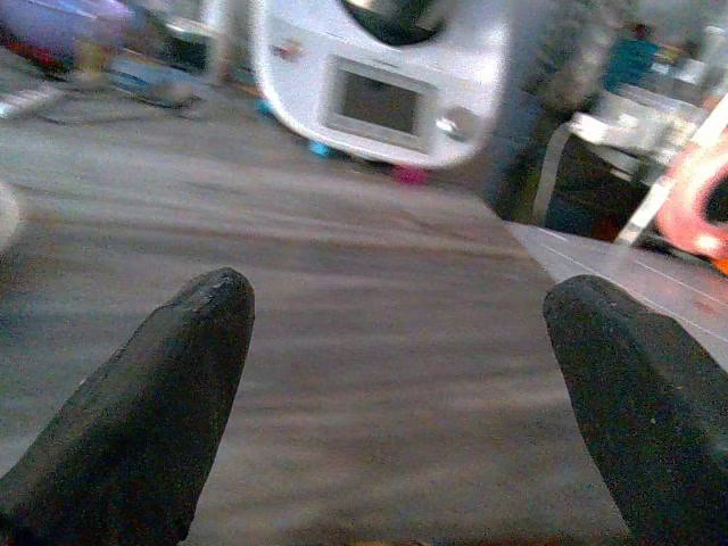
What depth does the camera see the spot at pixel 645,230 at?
548 millimeters

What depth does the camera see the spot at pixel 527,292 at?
356 millimeters

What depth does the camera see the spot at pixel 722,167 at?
469 millimeters

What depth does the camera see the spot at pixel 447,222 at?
435 millimeters

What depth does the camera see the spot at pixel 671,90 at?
580 millimeters

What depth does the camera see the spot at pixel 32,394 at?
166 millimeters

